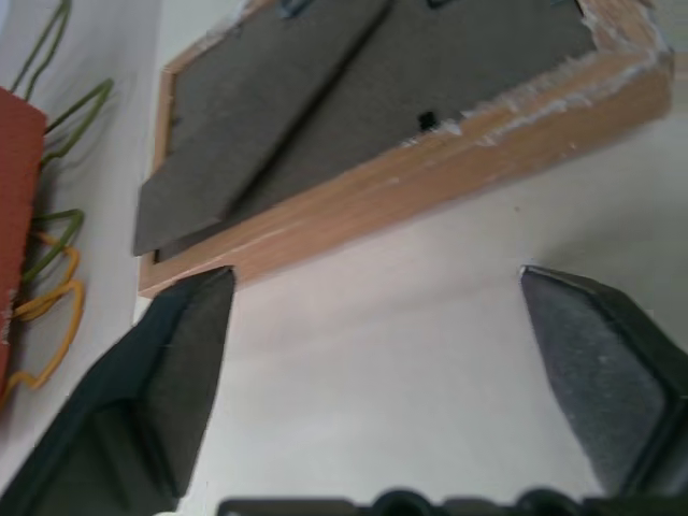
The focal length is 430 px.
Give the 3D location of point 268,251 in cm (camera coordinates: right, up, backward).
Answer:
(-2.5, 0.3, -13.8)

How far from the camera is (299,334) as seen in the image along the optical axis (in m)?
0.14

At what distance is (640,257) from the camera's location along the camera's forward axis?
90 mm

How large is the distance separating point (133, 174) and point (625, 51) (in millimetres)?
230

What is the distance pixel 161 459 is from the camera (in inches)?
2.57

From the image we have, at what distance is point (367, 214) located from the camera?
4.81 inches

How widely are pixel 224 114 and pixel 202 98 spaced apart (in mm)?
33

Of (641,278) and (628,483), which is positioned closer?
(628,483)

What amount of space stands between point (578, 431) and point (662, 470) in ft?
0.06

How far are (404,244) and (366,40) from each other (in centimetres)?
6.4

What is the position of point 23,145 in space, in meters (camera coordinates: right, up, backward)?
(-0.197, 0.070, -0.258)

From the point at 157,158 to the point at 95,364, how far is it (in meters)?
0.14

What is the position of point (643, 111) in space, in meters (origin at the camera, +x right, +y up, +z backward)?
(0.067, 0.033, -0.093)

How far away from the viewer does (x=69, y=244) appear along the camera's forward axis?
0.25 m

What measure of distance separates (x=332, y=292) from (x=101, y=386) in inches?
3.17

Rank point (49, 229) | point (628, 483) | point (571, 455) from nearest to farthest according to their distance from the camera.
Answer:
point (628, 483) < point (571, 455) < point (49, 229)

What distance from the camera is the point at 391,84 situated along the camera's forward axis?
0.12m

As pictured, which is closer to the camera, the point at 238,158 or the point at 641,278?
the point at 641,278

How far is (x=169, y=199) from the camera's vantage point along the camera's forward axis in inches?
5.95

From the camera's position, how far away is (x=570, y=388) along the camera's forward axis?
0.265 ft

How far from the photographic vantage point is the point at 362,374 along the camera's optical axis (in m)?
0.12

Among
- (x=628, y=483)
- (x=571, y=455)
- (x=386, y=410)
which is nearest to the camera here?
(x=628, y=483)

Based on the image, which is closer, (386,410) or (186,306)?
(186,306)
